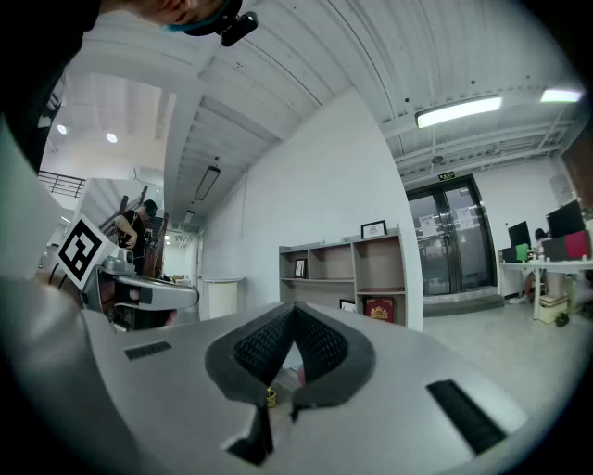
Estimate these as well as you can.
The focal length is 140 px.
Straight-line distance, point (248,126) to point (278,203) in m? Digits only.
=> 1.23
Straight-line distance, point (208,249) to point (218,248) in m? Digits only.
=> 1.08
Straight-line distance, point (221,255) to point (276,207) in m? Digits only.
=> 1.80
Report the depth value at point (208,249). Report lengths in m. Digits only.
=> 3.54
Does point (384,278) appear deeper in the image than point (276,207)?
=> No.
